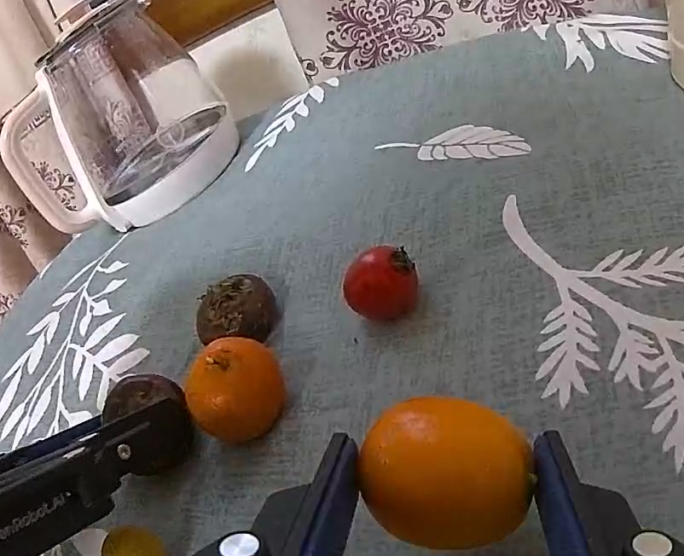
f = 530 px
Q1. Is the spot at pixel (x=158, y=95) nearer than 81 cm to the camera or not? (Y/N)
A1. Y

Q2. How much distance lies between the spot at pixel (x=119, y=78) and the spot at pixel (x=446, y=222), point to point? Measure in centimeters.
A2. around 33.0 cm

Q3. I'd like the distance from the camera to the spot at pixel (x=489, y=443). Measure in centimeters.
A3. around 10.3 cm

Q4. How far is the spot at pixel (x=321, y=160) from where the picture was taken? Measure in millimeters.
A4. around 359 mm

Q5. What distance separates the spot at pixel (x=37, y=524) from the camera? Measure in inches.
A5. around 4.4 in

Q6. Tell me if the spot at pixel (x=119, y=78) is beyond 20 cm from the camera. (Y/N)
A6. Y

